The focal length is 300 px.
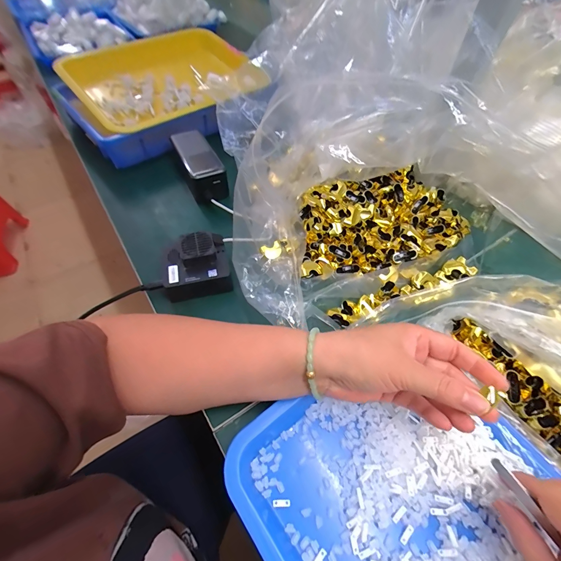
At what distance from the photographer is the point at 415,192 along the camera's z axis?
0.44m

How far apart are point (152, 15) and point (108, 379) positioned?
975mm

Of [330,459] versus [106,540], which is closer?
[106,540]

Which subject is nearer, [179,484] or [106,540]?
[106,540]

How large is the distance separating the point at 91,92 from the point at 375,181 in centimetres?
57.3

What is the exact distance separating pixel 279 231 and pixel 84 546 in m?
0.34

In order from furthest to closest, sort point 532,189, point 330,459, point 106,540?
point 532,189, point 330,459, point 106,540

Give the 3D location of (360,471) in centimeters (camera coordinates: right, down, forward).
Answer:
(6.9, 16.7, 26.5)

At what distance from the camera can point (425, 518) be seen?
0.25 m

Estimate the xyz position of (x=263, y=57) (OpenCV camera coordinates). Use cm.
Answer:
(-2.6, -33.8, 46.1)

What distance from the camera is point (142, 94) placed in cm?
55.1

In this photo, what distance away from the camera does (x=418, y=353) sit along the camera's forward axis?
26.0 centimetres

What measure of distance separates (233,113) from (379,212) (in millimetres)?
289

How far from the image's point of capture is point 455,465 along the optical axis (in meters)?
0.26

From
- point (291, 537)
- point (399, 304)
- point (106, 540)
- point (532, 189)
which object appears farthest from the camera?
point (532, 189)

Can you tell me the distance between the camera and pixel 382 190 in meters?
0.44

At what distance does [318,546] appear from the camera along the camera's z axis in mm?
238

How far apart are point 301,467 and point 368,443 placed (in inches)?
2.51

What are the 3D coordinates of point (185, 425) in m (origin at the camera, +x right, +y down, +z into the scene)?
(-0.163, 0.249, 0.523)

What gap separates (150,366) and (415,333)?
226mm

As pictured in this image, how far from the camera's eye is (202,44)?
26.31 inches

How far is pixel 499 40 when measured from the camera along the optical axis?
12.67 inches

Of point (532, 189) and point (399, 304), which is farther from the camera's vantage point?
point (532, 189)
